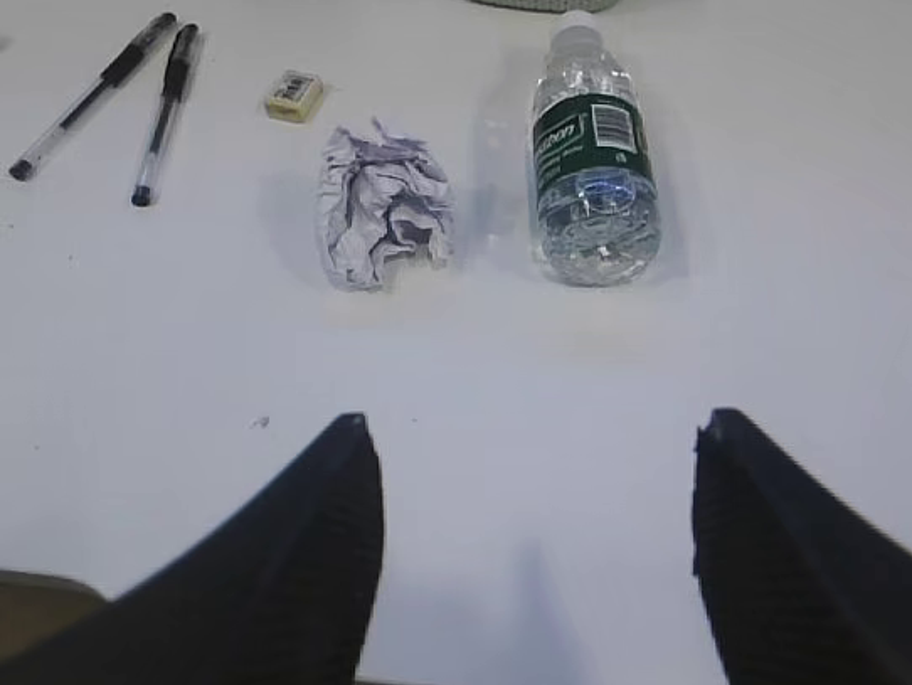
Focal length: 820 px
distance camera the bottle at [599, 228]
About 0.382 metres.
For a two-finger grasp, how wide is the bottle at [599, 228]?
About 0.056 metres.
